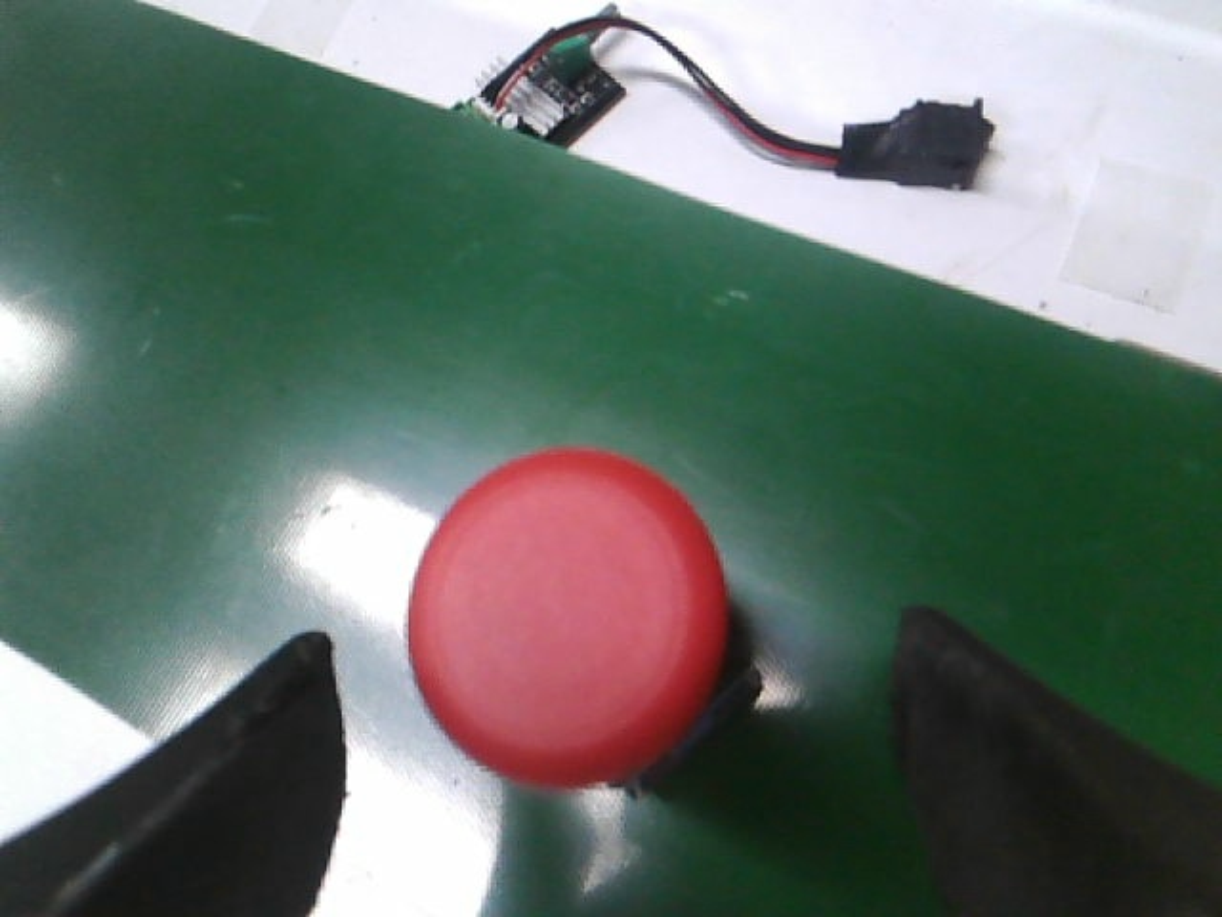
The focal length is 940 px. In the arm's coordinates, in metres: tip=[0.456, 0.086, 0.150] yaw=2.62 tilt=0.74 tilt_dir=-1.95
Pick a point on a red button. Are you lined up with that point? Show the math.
Red button: at (566, 619)
Spot straight below the gripper: (628, 694)
Gap right in the picture ≈ -0.005 m
Gap up in the picture ≈ 0.007 m
Picture right, in the arm's axes = (cos(yaw), sin(yaw)) = (cos(2.62), sin(2.62)) = (-0.867, 0.498)
Picture up, in the arm's axes = (-sin(yaw), cos(yaw)) = (-0.498, -0.867)
Move = gap right × picture right + gap up × picture up = -0.005 × (-0.867, 0.498) + 0.007 × (-0.498, -0.867) = (0.001, -0.009) m
Target = tip + move = (0.456, 0.086) + (0.001, -0.009) = (0.457, 0.077) m
Distance to move = √(0.001² + (-0.009)²) = 0.009 m
Lined up (within 0.02 m)? 0.009 < 0.02, so yes
